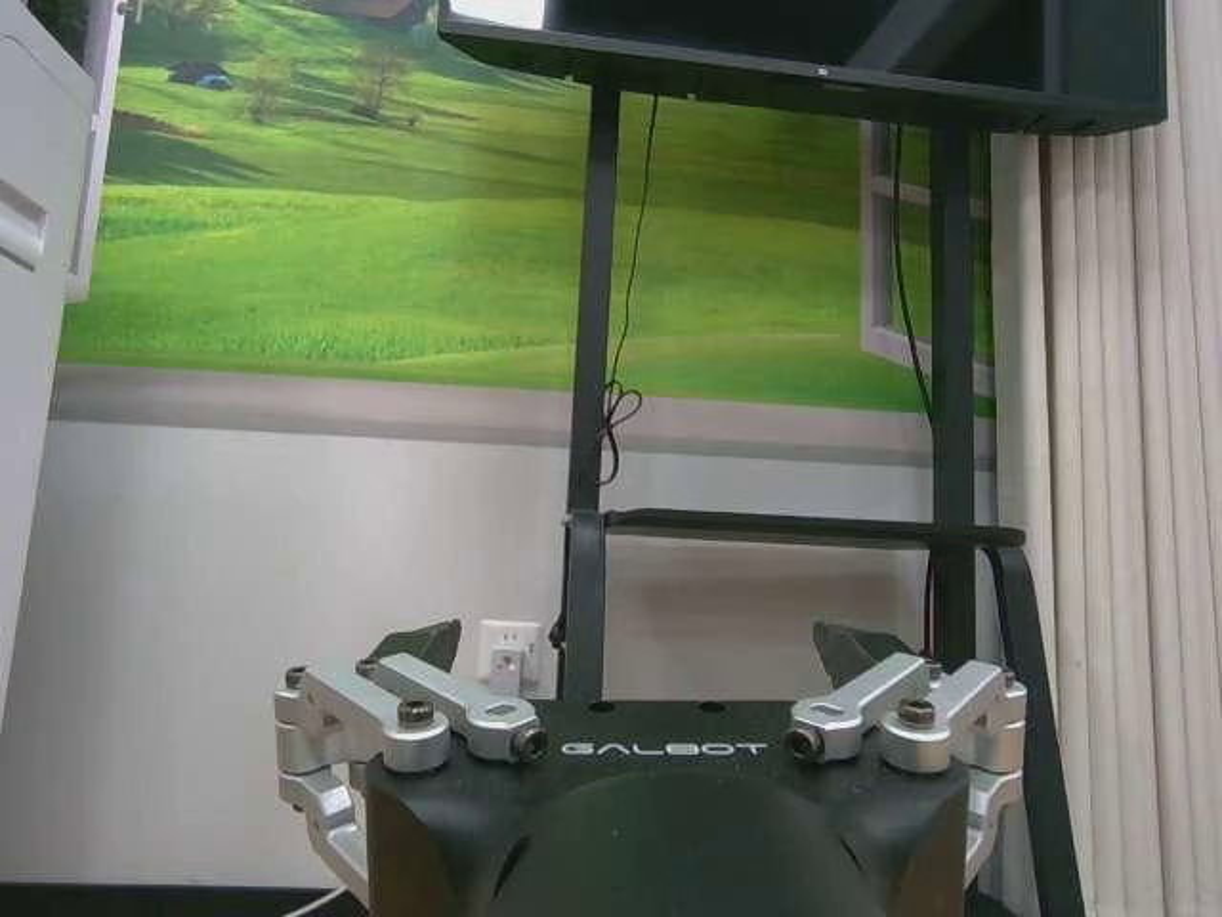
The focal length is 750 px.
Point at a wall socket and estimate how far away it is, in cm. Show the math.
Location: (510, 644)
Edges: (480, 656), (541, 656)
Span in the image = 541 − 480 = 61 px
Real span ≈ 8.6 cm
Depth = focal length × real span ÷ span in the image = 750 × 8.6 ÷ 61 = 105.7 cm
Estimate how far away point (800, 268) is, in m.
1.16
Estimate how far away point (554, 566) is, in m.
1.08
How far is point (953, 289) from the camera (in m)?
1.06
